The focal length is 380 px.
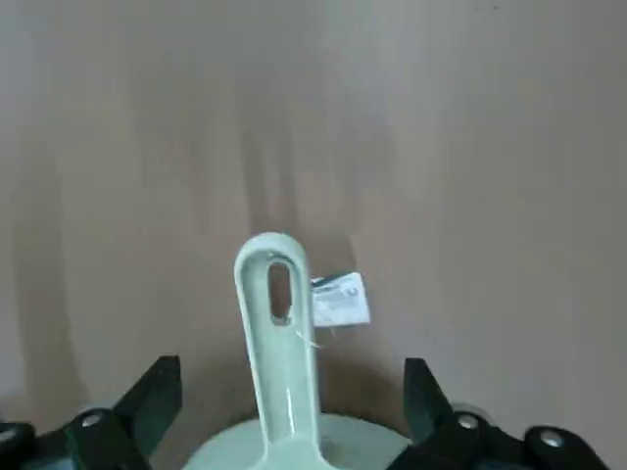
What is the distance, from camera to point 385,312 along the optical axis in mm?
246

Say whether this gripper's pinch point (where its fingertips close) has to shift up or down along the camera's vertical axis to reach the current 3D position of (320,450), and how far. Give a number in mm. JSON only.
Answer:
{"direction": "down", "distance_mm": 67}

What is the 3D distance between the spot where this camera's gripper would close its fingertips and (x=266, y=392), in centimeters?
5.2

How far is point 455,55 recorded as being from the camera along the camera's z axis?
223 mm

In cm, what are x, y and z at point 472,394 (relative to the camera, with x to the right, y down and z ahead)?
(10.4, 10.2, 25.0)

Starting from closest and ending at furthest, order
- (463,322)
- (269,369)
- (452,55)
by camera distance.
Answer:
(269,369) < (452,55) < (463,322)

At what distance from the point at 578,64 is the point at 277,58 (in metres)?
0.177

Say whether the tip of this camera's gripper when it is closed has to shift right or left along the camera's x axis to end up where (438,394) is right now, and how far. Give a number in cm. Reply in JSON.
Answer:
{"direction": "right", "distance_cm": 4.4}

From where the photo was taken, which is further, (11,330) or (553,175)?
(11,330)

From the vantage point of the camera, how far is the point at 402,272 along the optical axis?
0.242 m

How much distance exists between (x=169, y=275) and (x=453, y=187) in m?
0.190

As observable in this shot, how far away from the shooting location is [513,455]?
91 mm

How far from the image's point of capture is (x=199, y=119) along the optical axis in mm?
237

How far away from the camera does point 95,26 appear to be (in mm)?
232

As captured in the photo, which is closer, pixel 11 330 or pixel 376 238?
pixel 376 238

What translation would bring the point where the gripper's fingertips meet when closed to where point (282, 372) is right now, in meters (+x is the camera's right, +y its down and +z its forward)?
(-0.009, 0.017, 0.040)

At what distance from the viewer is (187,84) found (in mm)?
234

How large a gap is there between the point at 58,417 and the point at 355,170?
271 millimetres

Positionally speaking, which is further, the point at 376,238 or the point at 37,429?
the point at 37,429

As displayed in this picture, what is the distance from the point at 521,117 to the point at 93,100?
0.265 m

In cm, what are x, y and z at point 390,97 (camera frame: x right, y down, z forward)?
(4.5, -8.6, 22.9)

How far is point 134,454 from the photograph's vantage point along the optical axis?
0.078 metres

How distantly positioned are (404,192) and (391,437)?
157 millimetres

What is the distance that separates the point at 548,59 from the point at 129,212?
274 mm

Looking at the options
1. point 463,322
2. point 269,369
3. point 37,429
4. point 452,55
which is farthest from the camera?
point 37,429

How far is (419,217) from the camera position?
237 millimetres

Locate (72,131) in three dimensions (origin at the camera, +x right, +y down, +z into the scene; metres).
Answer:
(-0.155, -0.070, 0.242)
